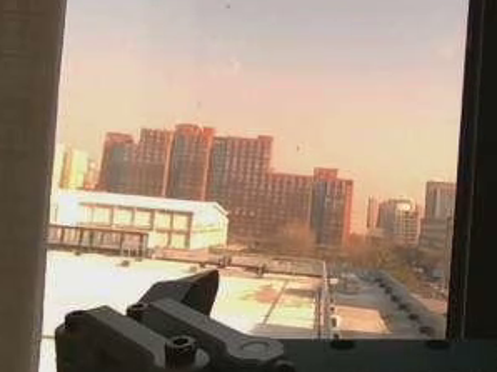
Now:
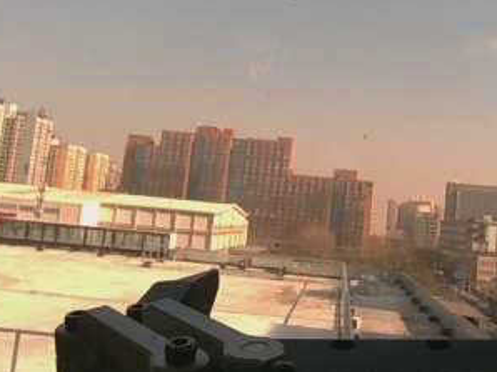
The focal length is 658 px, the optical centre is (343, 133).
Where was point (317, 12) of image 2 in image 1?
[295, 11]
